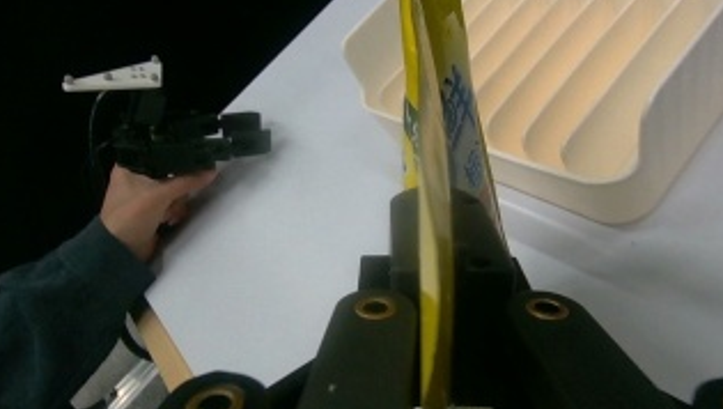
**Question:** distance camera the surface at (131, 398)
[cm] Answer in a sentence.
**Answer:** The camera is 126.7 cm from the surface at (131, 398).

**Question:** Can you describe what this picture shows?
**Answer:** A black gripper holds a thin yellow packet upright near a cream ridged tray on a white surface, while a person's hand holds another black gripper on the left.

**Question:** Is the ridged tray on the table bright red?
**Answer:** No, the ridged tray is cream or off-white.

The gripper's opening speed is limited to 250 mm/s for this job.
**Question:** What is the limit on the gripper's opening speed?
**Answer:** 250 mm/s

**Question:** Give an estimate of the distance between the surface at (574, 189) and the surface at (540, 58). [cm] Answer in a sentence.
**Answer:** It comes to 8.5 cm.

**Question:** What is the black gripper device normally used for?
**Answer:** It is used for grasping and moving objects.

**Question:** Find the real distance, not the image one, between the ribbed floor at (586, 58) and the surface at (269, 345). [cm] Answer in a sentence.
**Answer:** It comes to 27.4 cm.

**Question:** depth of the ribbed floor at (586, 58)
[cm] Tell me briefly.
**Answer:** Around 27.4 cm.

